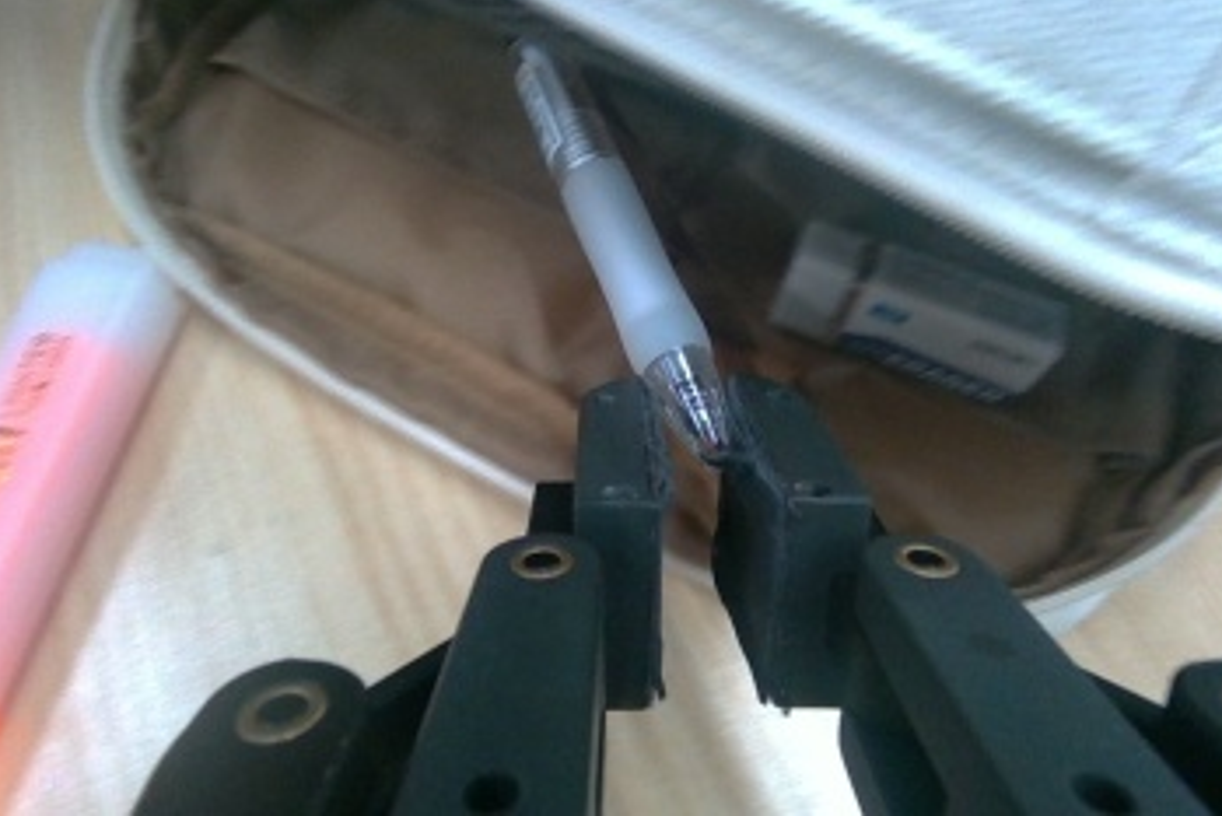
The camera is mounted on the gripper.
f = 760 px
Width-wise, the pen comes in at 0.4in.
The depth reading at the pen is 4.4in.
